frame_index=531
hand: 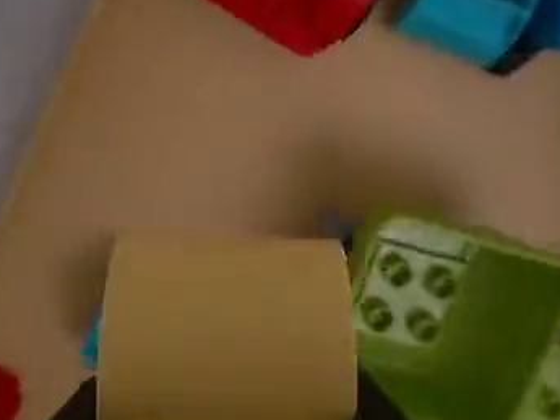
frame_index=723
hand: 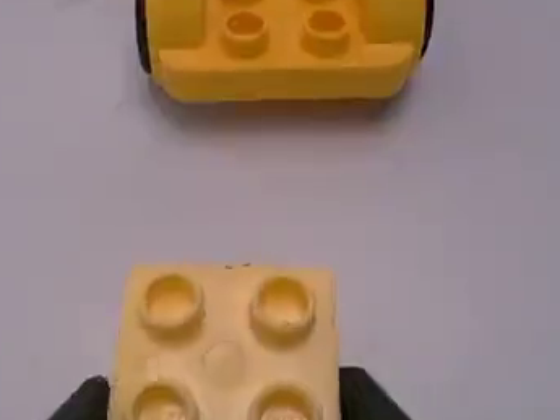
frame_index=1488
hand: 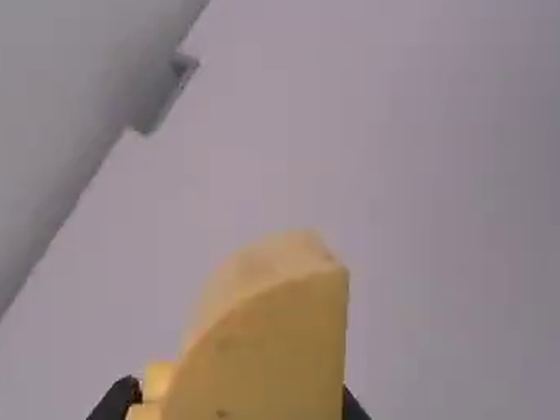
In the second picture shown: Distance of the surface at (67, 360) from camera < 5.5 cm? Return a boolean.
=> False
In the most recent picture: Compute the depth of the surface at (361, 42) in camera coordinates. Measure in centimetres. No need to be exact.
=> 37 cm.
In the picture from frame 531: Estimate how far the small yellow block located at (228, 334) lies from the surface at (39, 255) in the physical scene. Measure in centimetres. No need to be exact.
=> 15 cm.
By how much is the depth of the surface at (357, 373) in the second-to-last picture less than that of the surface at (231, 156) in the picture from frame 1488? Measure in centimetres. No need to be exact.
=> 29 cm.
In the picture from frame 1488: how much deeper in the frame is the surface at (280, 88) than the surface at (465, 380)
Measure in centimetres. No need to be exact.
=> 12 cm.
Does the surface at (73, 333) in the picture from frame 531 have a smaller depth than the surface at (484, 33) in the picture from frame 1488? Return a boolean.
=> True
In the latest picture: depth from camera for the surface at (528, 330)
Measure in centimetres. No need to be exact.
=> 27 cm.
